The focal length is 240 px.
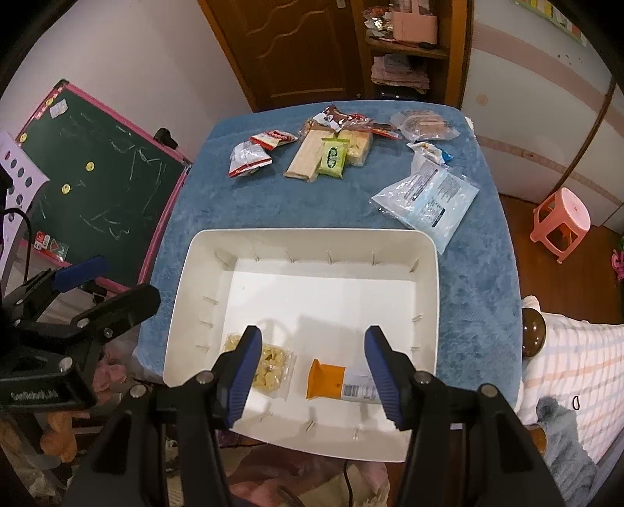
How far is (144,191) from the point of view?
59.7 centimetres

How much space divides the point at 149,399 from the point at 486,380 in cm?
35.4

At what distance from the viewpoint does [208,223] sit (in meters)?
0.417

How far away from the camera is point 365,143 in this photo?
14.77 inches

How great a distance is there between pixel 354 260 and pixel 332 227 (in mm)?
71

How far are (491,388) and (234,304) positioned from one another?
1.118 ft

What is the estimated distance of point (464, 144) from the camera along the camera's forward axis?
36.3cm

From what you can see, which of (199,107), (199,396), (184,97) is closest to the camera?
(199,396)

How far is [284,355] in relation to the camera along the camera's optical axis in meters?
0.288

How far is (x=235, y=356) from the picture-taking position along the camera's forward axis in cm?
9.3

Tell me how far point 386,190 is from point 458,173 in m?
0.163

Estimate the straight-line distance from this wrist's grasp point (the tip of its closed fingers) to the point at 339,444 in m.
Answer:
0.172

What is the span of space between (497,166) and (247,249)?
1212 mm

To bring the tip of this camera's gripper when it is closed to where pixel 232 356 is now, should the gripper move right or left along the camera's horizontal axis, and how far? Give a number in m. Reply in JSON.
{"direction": "left", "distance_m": 0.035}

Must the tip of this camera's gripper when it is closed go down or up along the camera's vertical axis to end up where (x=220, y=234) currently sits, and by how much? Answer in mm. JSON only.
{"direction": "up", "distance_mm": 83}

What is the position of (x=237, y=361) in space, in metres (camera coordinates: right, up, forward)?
(-0.031, -0.038, 0.090)

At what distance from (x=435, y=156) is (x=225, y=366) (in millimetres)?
430

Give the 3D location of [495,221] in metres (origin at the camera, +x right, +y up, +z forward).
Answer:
(0.299, 0.077, 0.302)

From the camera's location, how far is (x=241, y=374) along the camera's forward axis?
88 millimetres

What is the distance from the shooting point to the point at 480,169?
1.107ft

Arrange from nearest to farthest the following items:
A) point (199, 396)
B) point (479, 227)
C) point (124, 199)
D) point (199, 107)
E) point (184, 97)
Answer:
point (199, 396), point (479, 227), point (124, 199), point (184, 97), point (199, 107)

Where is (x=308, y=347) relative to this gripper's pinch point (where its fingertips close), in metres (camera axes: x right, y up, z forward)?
(-0.007, -0.068, 0.174)

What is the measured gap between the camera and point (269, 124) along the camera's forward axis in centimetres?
49.4

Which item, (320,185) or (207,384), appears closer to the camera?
(207,384)

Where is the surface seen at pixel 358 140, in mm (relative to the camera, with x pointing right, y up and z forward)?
(82, 229, 380)

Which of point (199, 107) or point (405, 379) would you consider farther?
point (199, 107)
